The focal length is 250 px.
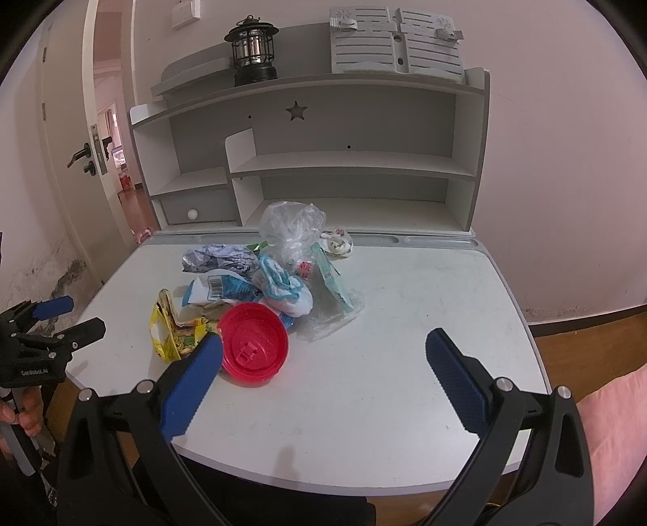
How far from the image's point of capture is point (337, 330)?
283 mm

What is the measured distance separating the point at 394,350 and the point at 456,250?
23.6 cm

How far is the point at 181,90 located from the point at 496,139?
0.812 m

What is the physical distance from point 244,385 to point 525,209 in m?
0.819

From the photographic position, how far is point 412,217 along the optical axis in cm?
48.4

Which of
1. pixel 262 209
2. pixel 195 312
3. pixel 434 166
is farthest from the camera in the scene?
pixel 262 209

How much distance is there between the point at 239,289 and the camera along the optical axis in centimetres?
26.4

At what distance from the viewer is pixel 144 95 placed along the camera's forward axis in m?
0.420

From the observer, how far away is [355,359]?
9.85 inches

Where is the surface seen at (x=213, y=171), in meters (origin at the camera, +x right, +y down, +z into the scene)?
(-0.279, -0.233, 0.541)

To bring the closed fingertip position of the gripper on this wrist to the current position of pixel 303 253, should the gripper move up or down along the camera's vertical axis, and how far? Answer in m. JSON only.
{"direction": "up", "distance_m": 0.052}

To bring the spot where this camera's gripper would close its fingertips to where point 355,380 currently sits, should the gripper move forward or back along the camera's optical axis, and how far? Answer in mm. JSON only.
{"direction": "forward", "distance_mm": 101}

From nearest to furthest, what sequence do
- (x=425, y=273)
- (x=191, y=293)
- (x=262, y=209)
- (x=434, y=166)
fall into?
1. (x=191, y=293)
2. (x=425, y=273)
3. (x=434, y=166)
4. (x=262, y=209)

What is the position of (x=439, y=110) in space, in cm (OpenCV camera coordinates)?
(24.4, -33.3, 41.8)

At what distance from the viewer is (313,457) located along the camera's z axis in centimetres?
16.9

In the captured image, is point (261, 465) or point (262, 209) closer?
point (261, 465)

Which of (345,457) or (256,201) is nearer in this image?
(345,457)

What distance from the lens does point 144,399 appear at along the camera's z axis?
5.3 cm

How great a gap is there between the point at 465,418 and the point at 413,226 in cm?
43.1

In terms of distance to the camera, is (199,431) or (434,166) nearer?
(199,431)

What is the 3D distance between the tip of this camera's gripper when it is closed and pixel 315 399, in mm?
128

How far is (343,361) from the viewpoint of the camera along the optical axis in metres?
0.249

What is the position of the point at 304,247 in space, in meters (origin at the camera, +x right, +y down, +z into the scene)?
(-0.027, -0.023, 0.305)

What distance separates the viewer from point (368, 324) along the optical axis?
287mm

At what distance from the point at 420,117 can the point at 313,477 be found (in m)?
0.612

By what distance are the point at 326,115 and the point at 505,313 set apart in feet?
1.647

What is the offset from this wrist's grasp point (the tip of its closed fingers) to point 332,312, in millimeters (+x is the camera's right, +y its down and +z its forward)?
(6, 22, 175)
